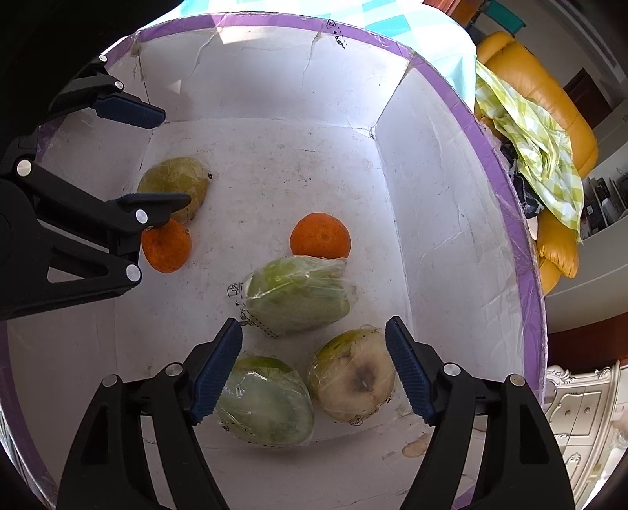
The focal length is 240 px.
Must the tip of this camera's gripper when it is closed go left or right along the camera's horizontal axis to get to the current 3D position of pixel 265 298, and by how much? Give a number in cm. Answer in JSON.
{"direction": "left", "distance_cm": 2.7}

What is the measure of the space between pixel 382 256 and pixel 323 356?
4.05 inches

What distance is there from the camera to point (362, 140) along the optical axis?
0.232 meters

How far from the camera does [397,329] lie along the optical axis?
0.101 meters

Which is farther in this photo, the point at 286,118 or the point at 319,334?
the point at 286,118

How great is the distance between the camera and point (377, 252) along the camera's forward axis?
198 mm

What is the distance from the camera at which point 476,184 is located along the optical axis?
0.125m

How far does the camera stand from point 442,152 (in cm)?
15.0

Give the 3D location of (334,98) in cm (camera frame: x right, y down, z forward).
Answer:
(1.9, -16.1, 20.1)

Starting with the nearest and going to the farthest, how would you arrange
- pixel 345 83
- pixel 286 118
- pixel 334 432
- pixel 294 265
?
pixel 294 265 < pixel 334 432 < pixel 345 83 < pixel 286 118

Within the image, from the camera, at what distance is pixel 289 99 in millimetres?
198

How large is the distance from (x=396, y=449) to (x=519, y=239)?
15.2 cm

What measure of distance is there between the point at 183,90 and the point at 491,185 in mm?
259

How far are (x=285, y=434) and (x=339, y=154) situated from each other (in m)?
0.232

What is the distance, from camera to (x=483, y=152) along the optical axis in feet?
0.380

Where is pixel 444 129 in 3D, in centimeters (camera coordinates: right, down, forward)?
(9.6, -9.7, 14.2)

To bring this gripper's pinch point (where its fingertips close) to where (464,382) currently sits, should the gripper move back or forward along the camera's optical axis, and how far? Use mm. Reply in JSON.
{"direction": "back", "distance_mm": 67}

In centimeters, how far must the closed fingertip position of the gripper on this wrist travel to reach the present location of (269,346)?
4.7

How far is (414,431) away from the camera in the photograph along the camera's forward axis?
0.134 meters

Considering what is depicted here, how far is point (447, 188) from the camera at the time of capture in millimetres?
150

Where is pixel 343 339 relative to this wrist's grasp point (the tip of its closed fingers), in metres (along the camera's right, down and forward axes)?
(0.015, 0.010, 0.009)

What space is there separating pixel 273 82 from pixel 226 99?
1.91 inches

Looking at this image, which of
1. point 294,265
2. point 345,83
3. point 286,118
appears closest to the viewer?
point 294,265

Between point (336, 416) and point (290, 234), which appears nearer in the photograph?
point (336, 416)

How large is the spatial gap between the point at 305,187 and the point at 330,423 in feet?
0.620

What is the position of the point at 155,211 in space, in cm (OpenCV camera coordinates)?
(-8.1, -2.5, 10.1)

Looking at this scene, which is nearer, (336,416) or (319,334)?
(336,416)
